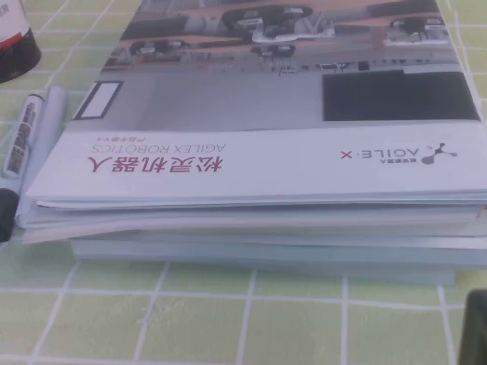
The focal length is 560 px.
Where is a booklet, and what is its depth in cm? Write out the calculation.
Pixel: (222, 101)
Edge pixels: (81, 106), (472, 98)
Span in pixels = √((472 - 81)² + (106 - 98)²) = 391 px
True span ≈ 20.5 cm
Distance = focal length · true span / span in pixels = 560 · 20.5 / 391 = 29.4 cm
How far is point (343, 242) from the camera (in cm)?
26.1
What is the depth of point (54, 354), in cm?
25.9
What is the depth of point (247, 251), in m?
0.27
